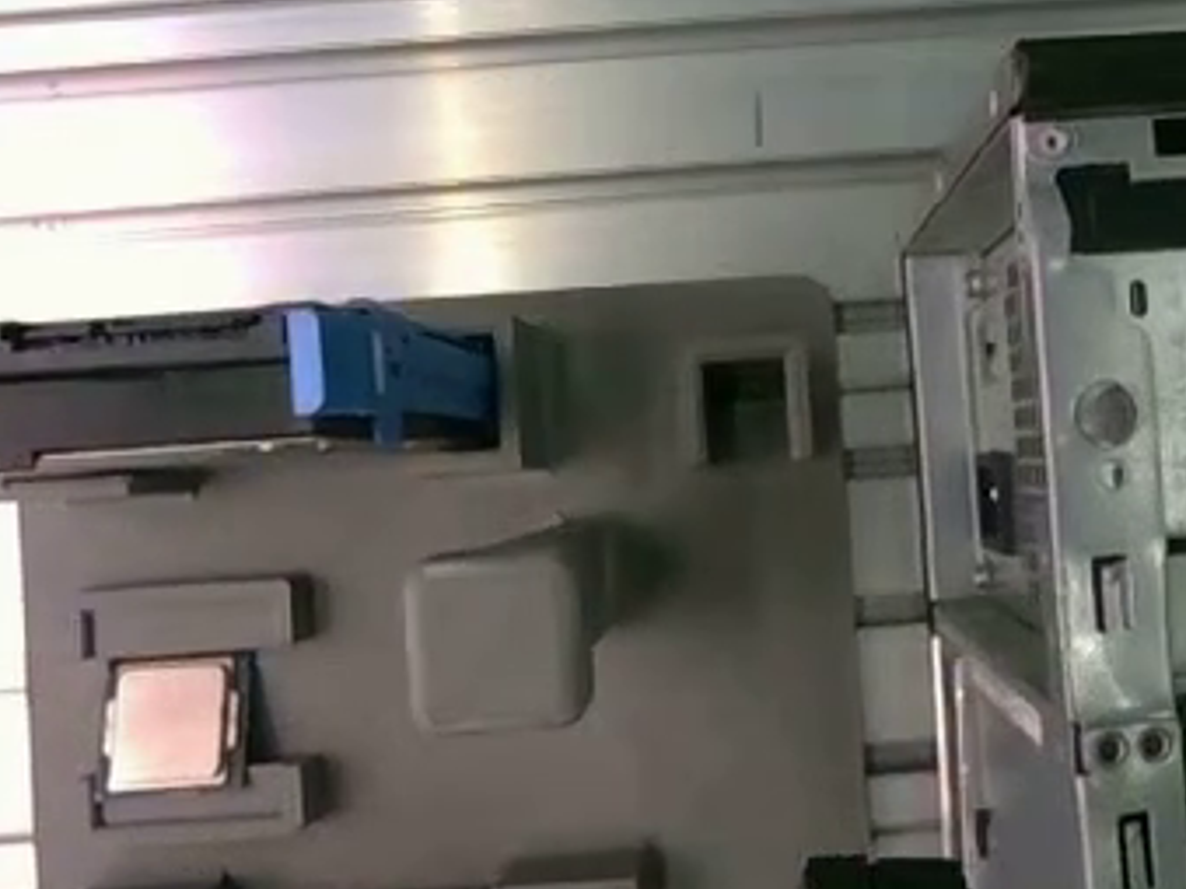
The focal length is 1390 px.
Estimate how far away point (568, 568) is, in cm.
23.1
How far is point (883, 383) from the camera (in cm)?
37.8
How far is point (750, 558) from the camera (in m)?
0.370
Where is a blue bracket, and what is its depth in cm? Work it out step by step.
Location: (393, 372)
Endpoints: (390, 313), (390, 446)
Span in the image = 446 - 313 = 133 px
Physical span ≈ 2.4 cm
Distance = focal length * physical span / span in the image = 1390 * 2.4 / 133 = 25.1 cm
